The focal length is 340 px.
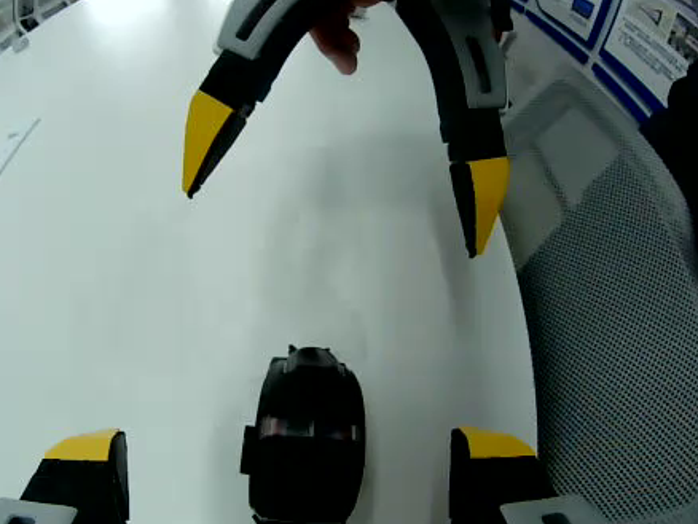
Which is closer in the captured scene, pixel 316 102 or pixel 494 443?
pixel 494 443

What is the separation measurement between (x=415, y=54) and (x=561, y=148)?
111.4cm

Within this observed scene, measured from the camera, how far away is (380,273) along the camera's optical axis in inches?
9.96

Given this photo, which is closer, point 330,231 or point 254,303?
point 254,303

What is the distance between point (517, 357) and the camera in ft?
0.773

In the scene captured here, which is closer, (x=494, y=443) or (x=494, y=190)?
(x=494, y=443)

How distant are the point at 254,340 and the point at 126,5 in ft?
3.318

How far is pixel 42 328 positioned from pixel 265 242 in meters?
0.196

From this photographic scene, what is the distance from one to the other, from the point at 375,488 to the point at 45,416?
23.2 cm

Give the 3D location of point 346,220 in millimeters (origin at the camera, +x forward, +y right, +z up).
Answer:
(274, -2, 33)

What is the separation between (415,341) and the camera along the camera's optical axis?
0.753 ft

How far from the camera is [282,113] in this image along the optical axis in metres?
0.339

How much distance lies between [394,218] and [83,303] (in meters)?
0.260

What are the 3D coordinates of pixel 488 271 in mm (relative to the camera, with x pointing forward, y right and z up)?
(272, 119, -8)

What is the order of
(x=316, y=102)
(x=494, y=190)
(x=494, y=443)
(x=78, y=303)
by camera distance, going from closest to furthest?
(x=494, y=443) → (x=494, y=190) → (x=78, y=303) → (x=316, y=102)

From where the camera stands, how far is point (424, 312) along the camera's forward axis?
0.795ft

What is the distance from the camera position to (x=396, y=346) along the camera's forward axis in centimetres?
22.5

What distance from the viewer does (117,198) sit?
0.249 metres

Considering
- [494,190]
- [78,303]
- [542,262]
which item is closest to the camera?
[494,190]

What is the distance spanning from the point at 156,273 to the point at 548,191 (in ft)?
4.763

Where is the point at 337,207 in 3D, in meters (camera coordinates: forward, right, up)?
(0.279, -0.010, 0.045)

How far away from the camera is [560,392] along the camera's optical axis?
0.774ft

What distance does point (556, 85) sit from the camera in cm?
27.1
